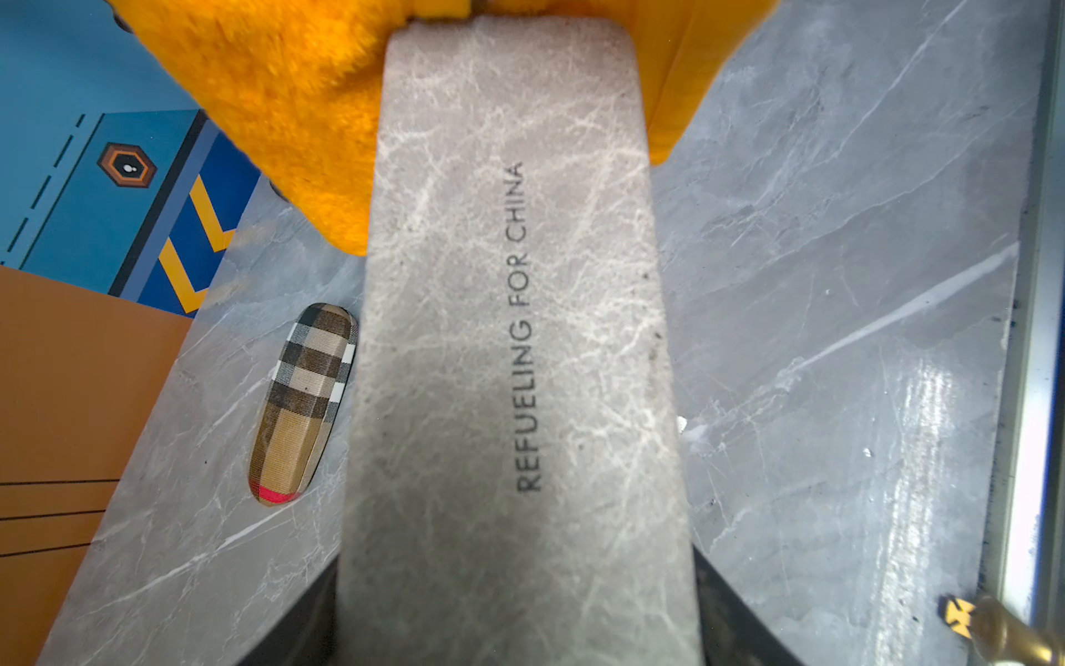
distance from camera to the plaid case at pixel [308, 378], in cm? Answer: 30.8 cm
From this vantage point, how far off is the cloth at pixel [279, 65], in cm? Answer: 9.9 cm
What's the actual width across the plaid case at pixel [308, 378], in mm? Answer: 57 mm
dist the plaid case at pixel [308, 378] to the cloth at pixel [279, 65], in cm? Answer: 25.9 cm
